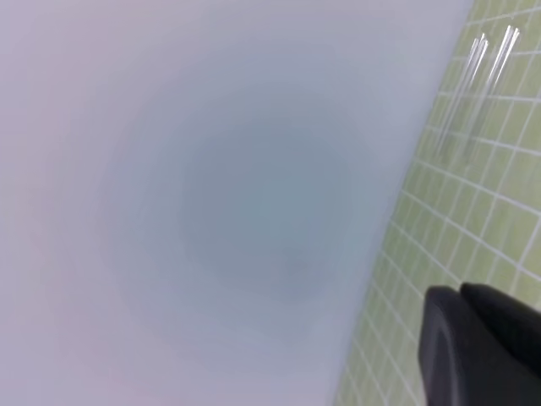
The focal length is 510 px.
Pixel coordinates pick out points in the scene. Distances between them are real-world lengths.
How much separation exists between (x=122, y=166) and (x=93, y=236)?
0.114 m

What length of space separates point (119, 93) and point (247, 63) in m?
0.180

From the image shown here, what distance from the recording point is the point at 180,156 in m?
0.737

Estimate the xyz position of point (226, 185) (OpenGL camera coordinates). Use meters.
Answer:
(-0.051, 0.047, -0.756)

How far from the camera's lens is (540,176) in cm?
46.1

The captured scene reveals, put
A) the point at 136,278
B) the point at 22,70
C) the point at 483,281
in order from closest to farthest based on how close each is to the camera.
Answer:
1. the point at 483,281
2. the point at 22,70
3. the point at 136,278

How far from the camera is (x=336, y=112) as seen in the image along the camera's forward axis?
0.745m

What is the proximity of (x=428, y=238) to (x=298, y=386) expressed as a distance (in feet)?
1.179

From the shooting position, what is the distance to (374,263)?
2.631ft

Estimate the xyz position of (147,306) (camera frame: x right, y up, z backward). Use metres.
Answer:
(-0.177, -0.138, -0.797)

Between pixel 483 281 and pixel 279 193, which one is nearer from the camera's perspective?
pixel 483 281

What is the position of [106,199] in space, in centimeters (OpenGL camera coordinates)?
(-22.4, 2.7, -74.4)

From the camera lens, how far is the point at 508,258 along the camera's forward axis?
0.473m

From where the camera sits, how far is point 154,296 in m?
0.794

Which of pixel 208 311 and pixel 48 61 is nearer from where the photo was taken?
pixel 48 61

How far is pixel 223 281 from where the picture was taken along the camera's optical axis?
31.38 inches

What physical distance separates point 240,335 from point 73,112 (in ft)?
1.368

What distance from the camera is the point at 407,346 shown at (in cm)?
61.5

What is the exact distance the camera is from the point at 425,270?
62.6cm

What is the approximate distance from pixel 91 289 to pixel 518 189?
59.1 cm

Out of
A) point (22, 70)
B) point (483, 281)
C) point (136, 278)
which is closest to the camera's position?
point (483, 281)

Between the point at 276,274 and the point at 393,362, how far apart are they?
0.763 ft
